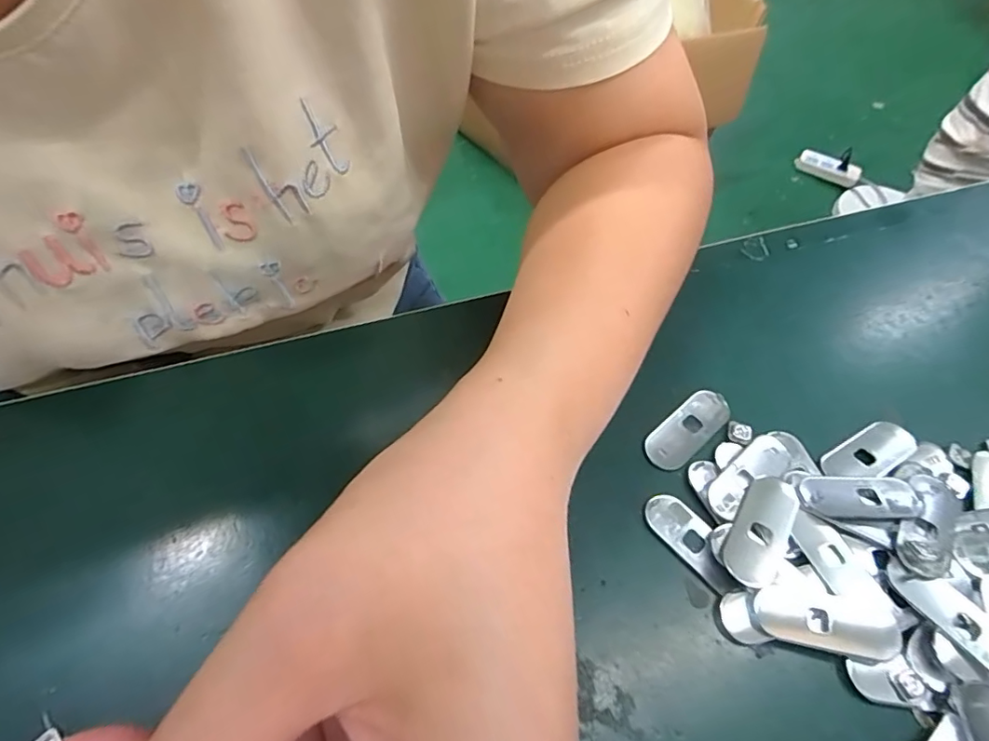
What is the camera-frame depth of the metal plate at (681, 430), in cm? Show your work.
Opposite edges: (721, 395), (652, 464)
True size across the line of sight ≈ 4.5 cm
Size in the image = √((721 − 652)² + (464 − 395)²) = 98 px
Focal length ≈ 520 px
Depth = focal length × true size / size in the image = 520 × 4.5 / 98 = 23.9 cm
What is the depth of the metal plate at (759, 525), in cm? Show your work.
Opposite edges: (783, 480), (740, 582)
True size across the line of sight ≈ 4.4 cm
Size in the image = √((783 − 740)² + (582 − 480)²) = 111 px
Depth = focal length × true size / size in the image = 520 × 4.4 / 111 = 20.6 cm
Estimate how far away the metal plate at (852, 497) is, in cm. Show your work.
Opposite edges: (799, 497), (919, 499)
True size across the line of sight ≈ 5.0 cm
Size in the image = √((919 − 799)² + (499 − 497)²) = 120 px
Depth = focal length × true size / size in the image = 520 × 5.0 / 120 = 21.7 cm
